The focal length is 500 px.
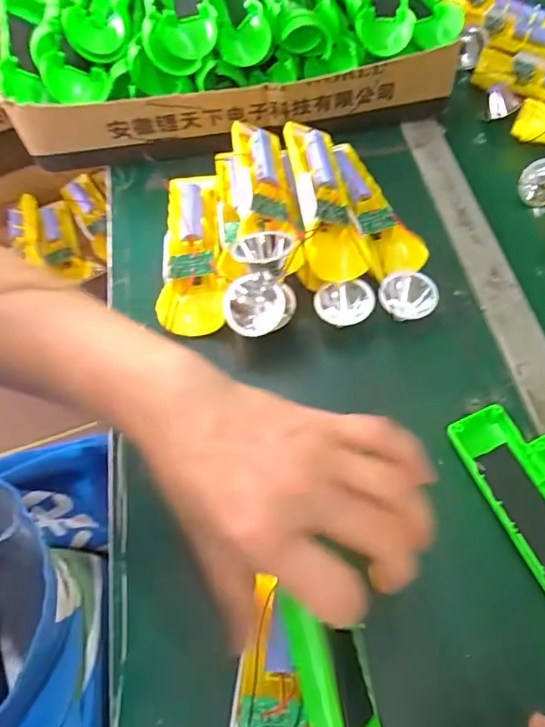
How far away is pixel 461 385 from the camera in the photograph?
0.363 meters

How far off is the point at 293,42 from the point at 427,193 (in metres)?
0.183

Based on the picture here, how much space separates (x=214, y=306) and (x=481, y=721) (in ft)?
1.058

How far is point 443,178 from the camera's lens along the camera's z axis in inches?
18.41

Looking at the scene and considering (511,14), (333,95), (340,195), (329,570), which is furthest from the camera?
(511,14)

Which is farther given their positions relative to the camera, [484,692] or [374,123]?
[374,123]

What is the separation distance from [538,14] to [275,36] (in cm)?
38.0

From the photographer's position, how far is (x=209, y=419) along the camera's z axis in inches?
9.68

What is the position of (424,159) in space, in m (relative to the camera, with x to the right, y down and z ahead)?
(0.156, -0.208, 0.477)

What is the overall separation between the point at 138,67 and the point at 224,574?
42.8 centimetres

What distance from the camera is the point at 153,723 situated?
0.962 ft

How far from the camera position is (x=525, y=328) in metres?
0.377

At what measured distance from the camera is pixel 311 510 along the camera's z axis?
220 mm

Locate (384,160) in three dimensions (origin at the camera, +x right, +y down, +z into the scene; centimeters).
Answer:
(11.8, -21.2, 49.4)

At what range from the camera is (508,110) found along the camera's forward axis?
1.612 feet

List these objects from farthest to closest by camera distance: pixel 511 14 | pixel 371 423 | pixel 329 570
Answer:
pixel 511 14
pixel 371 423
pixel 329 570

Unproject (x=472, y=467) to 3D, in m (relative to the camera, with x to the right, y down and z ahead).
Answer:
(0.133, 0.068, 0.317)

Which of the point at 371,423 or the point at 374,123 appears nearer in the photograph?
the point at 371,423

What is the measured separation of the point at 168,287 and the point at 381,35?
0.318m

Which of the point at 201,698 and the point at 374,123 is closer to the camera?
the point at 201,698

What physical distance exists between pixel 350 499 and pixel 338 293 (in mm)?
194

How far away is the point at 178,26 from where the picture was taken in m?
0.448

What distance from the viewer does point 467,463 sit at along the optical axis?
0.319 metres
